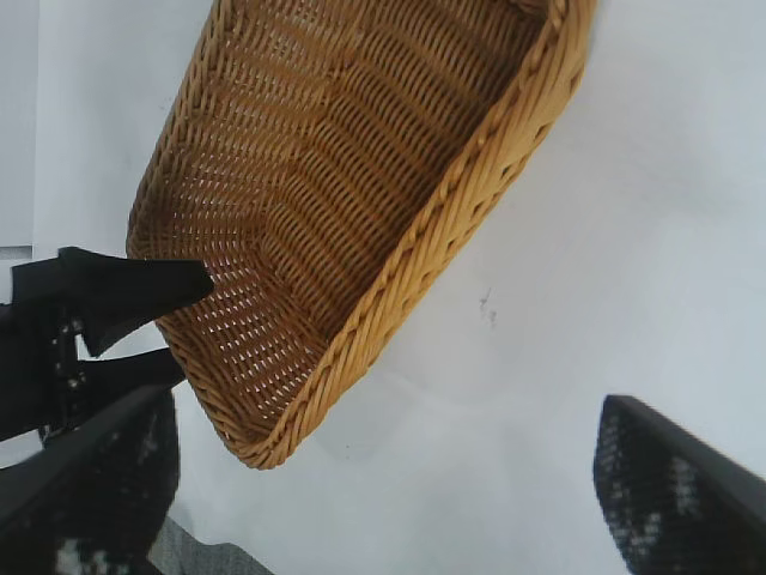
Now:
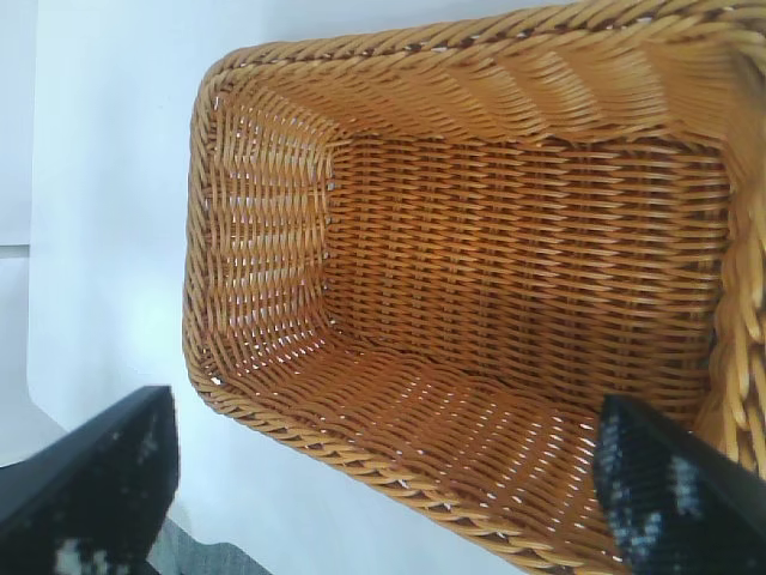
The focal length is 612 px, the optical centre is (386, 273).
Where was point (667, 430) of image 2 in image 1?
on the gripper
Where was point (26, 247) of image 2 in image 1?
[29, 248]
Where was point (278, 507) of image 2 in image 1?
[279, 507]
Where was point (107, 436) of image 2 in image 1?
on the gripper
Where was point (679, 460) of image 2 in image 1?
on the gripper
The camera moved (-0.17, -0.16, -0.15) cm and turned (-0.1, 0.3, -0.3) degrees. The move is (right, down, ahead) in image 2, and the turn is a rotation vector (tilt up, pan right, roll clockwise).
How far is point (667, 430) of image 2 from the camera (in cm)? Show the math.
In image 1: it moves with the camera, so can't triangulate
Estimated depth ≈ 10.3 cm
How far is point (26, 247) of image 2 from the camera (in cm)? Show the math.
In image 1: (29, 248)
Lens distortion: small
Without the rotation = (29, 248) rotated by (0.1, -0.3, 0.3) degrees = (25, 245)
Shift in y = 245 - 247 = -2 px, too small to triangulate
Estimated depth ≈ 64.1 cm
